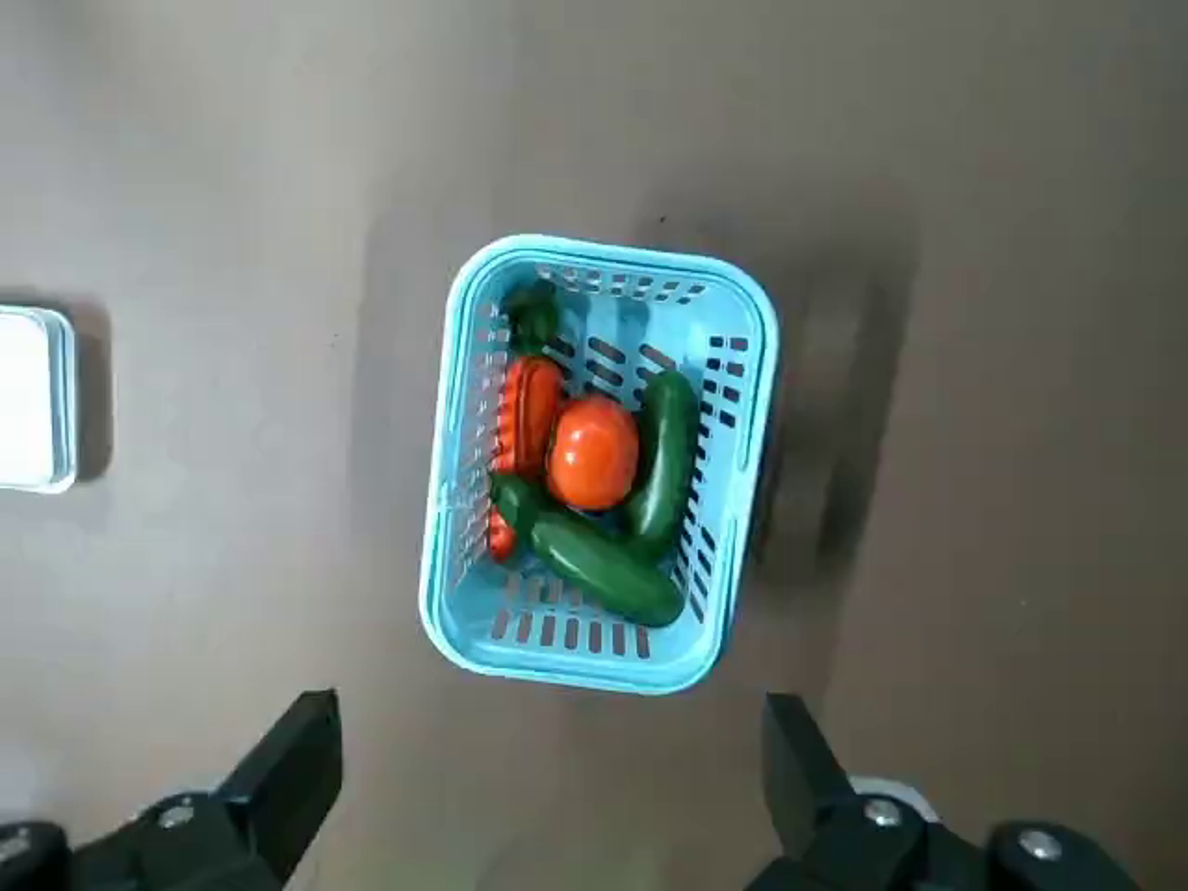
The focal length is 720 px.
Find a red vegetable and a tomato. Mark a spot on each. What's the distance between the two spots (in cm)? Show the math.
Red vegetable: pixel (524, 420), depth ~ 54.4 cm
Tomato: pixel (594, 455), depth ~ 51.4 cm
Offset across the image ~ 5.9 cm
Depth offset = 54.4 - 51.4 = 3.0 cm
Total distance = sqrt(offset across the image**2 + depth offset**2) = sqrt(5.9**2 + 3.0**2) = 6.6 cm
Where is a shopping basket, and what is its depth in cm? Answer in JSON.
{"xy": [598, 659], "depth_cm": 47.0}
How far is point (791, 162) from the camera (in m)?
0.552
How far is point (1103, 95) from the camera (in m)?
0.543
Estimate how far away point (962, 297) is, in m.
0.568
